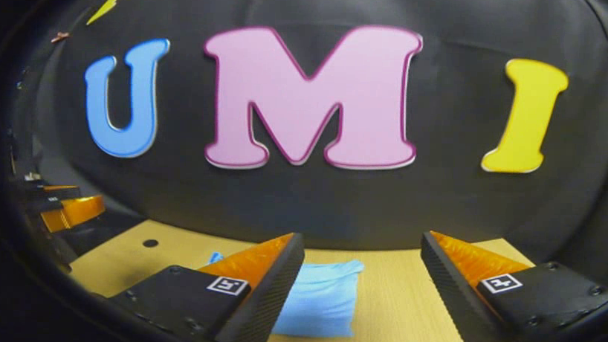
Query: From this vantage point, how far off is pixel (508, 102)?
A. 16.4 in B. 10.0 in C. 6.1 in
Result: B. 10.0 in
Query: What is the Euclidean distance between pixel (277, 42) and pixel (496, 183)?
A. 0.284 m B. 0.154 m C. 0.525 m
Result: C. 0.525 m
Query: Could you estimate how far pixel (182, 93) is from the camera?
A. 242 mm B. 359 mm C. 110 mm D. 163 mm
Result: B. 359 mm
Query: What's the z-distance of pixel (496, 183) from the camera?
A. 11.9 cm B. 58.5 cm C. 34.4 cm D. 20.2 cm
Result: C. 34.4 cm
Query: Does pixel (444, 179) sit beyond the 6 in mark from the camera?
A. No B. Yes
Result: B. Yes
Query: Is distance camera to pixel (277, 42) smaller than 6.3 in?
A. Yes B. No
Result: B. No
